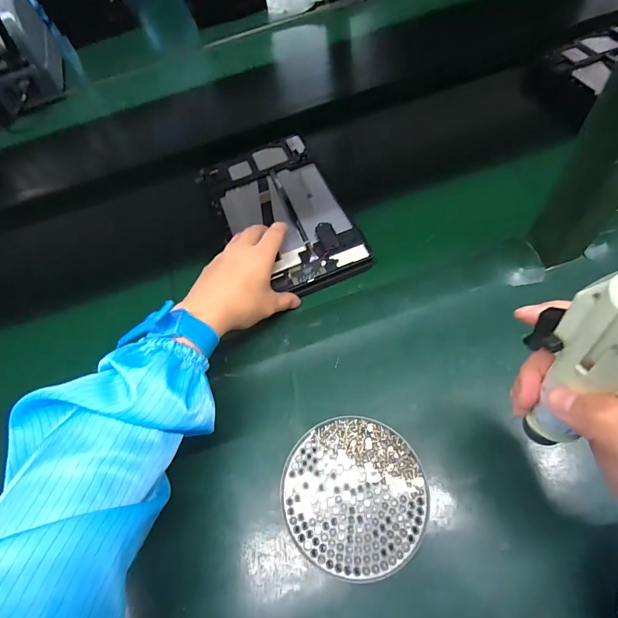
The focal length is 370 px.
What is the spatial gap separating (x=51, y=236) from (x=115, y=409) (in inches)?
30.14

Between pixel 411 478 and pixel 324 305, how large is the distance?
190 millimetres

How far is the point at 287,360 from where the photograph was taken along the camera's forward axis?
371mm

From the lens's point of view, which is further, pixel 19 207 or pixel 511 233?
pixel 19 207

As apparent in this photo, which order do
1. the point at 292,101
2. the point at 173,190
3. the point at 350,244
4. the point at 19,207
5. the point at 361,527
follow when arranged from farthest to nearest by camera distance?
the point at 173,190 → the point at 292,101 → the point at 19,207 → the point at 350,244 → the point at 361,527

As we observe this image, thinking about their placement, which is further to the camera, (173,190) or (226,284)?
(173,190)

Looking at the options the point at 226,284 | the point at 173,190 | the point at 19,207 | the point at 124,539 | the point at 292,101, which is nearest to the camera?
the point at 124,539

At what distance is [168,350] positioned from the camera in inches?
10.52

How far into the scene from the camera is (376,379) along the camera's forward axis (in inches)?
13.71

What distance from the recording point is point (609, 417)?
0.512 ft

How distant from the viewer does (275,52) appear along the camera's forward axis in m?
0.794

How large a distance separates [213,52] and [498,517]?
877 mm

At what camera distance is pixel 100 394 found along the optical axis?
23.7 cm

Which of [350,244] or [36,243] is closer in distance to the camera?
[350,244]

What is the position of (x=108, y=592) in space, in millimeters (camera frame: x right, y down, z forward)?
(-104, 147, 191)

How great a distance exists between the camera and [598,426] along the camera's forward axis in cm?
15.9

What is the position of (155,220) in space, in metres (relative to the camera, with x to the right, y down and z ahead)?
(-0.402, -0.233, 0.969)

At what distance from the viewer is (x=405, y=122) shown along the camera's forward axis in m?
0.784

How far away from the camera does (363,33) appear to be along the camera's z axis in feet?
2.469

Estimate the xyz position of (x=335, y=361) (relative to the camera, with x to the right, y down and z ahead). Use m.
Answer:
(0.026, 0.052, 0.364)

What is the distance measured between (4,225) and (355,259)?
2.414 feet

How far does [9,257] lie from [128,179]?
0.304 metres

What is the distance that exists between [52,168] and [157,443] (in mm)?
915
